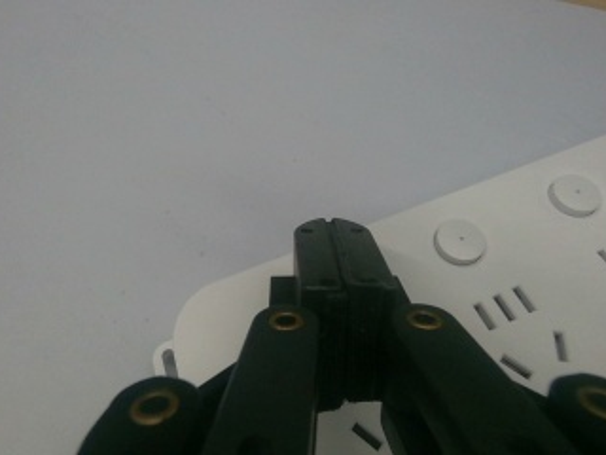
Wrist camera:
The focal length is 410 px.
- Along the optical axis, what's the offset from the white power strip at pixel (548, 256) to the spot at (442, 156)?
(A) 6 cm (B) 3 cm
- A
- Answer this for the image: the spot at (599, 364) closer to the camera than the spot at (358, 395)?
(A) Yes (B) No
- B
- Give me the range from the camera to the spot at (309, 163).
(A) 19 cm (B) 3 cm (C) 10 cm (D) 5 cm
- A
